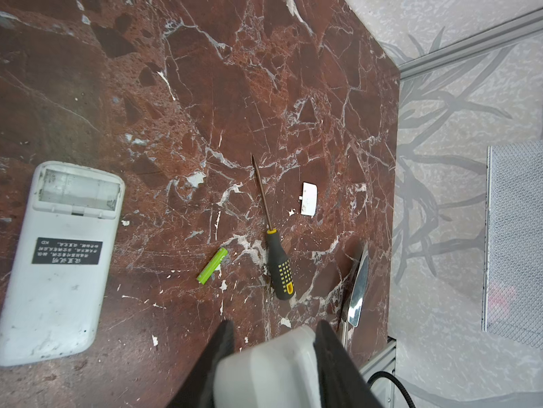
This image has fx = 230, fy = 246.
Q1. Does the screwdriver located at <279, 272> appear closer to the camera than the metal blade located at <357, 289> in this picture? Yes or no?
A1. Yes

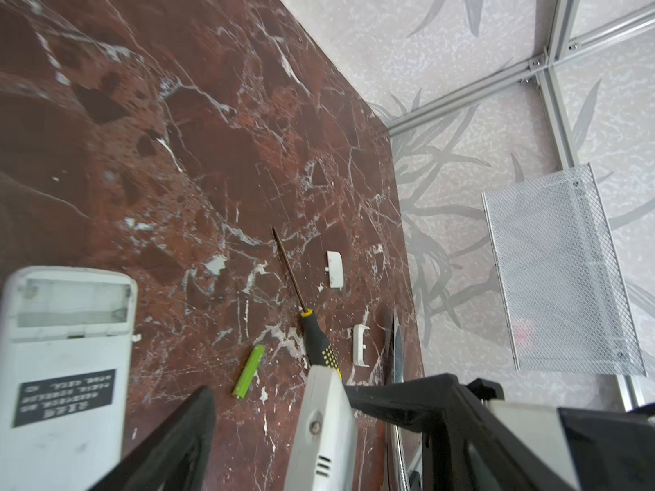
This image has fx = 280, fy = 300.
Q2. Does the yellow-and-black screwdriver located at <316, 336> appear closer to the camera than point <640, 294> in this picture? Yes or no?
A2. Yes

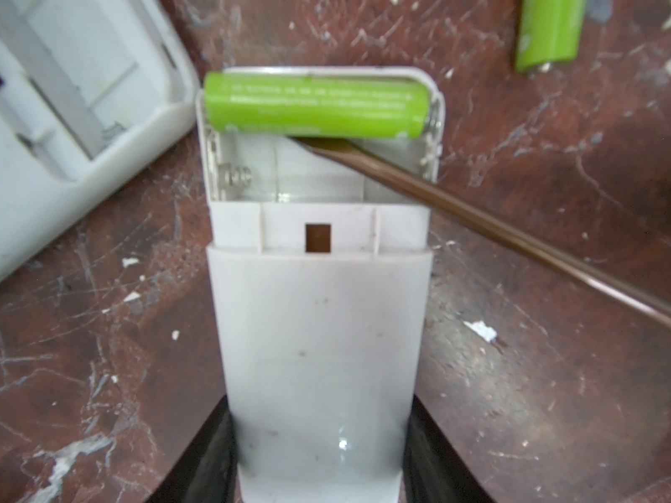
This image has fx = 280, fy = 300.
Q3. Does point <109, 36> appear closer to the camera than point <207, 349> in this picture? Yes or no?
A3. Yes

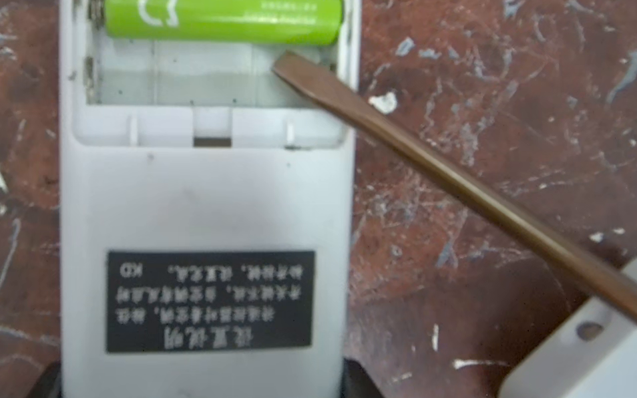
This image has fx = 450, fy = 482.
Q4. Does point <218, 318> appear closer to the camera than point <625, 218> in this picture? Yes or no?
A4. Yes

